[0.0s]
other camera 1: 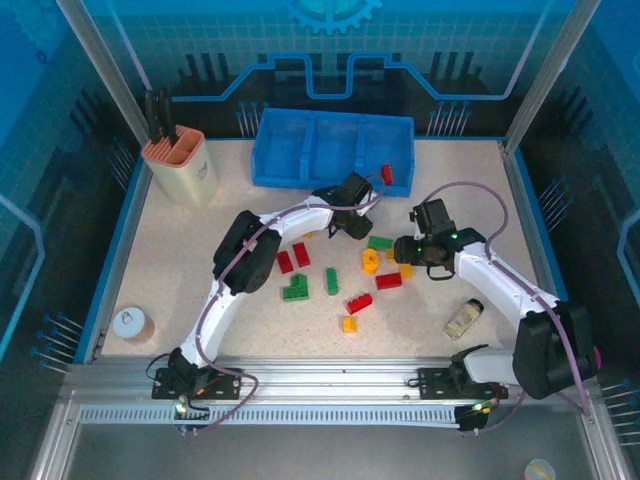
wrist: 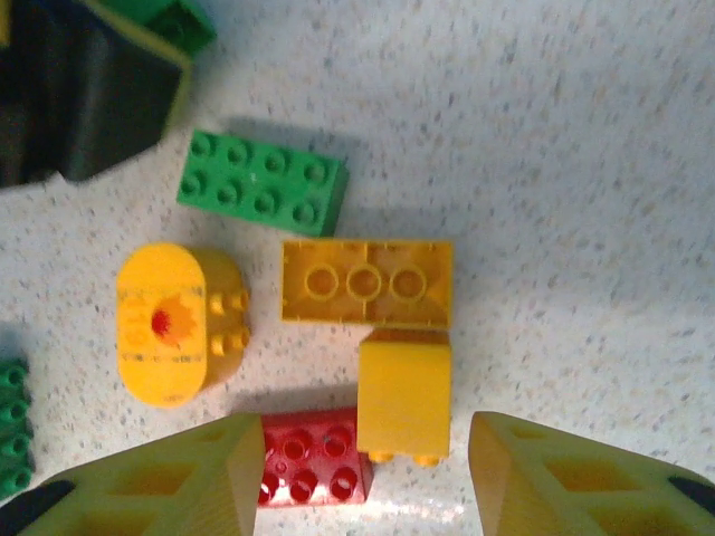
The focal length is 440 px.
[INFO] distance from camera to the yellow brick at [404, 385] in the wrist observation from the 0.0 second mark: 148mm
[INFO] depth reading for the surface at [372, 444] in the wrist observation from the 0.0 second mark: 149mm
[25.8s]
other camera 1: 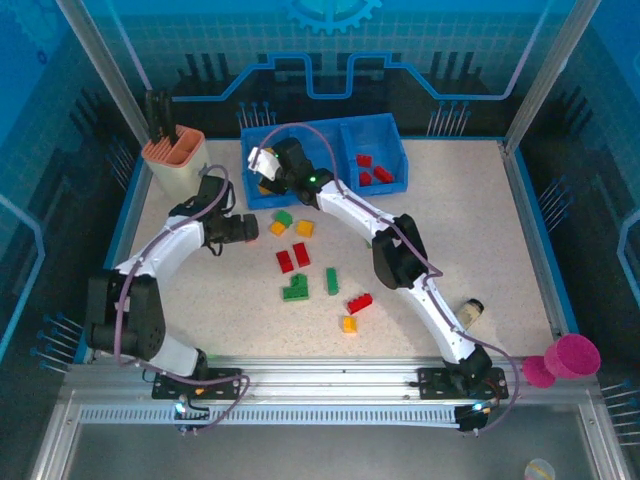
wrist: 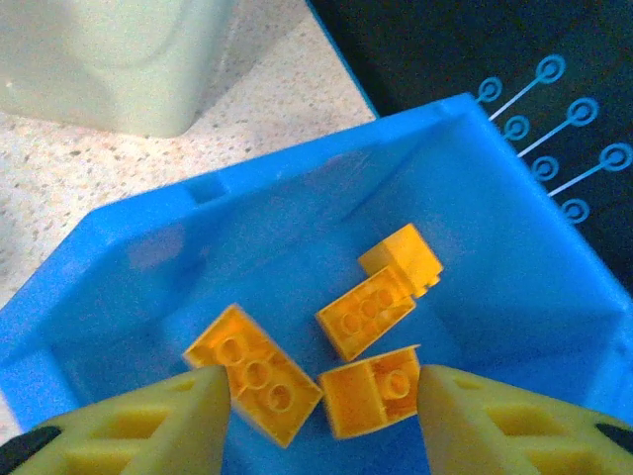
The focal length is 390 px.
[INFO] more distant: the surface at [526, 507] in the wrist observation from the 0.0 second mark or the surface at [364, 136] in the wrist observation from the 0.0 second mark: the surface at [364, 136] in the wrist observation from the 0.0 second mark
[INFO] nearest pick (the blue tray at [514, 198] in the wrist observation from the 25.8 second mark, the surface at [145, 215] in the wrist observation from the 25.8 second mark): the surface at [145, 215] in the wrist observation from the 25.8 second mark
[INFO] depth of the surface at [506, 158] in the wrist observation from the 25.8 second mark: 206mm
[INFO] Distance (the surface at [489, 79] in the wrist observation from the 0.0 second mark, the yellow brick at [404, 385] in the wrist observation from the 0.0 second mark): 124mm
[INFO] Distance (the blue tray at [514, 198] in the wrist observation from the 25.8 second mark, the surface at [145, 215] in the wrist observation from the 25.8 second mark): 190mm
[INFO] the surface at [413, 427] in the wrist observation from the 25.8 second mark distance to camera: 222mm
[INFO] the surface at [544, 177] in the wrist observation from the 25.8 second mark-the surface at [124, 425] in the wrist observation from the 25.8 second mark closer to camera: the surface at [124, 425] in the wrist observation from the 25.8 second mark
